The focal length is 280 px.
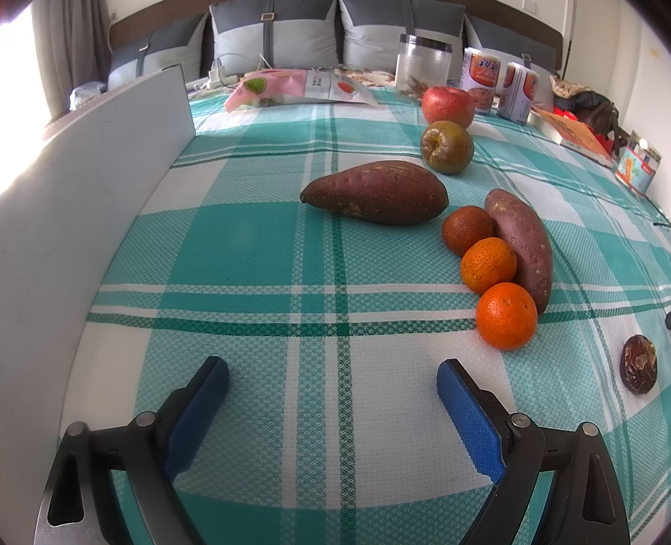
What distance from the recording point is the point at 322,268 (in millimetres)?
146

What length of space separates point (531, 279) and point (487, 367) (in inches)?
2.04

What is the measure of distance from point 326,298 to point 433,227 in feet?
0.283

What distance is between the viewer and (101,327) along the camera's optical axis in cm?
11.6

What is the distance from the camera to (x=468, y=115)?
26.2 cm

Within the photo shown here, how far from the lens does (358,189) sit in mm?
153

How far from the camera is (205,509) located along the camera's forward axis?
6.9 centimetres

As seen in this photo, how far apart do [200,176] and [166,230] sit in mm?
70

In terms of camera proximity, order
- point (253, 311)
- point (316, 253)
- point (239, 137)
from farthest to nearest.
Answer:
point (239, 137) > point (316, 253) > point (253, 311)

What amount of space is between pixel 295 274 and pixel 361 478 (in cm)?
10.1

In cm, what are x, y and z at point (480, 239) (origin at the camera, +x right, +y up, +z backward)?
(7.8, 1.8, -13.6)

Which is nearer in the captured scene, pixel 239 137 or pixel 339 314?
pixel 339 314

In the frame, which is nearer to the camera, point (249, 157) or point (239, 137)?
point (249, 157)

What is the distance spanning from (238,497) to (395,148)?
278mm

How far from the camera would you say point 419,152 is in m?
0.240

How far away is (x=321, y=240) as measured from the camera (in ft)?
0.522

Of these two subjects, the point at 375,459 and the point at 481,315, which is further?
the point at 481,315

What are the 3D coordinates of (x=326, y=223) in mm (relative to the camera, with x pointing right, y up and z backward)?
(-5, 30, -169)

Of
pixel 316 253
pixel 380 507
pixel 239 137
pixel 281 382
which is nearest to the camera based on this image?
pixel 380 507

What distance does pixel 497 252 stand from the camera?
12.0 cm

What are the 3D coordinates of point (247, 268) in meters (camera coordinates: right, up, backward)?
(-0.047, 0.003, -0.145)

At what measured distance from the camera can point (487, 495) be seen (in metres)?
0.072

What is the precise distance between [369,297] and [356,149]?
16.0cm
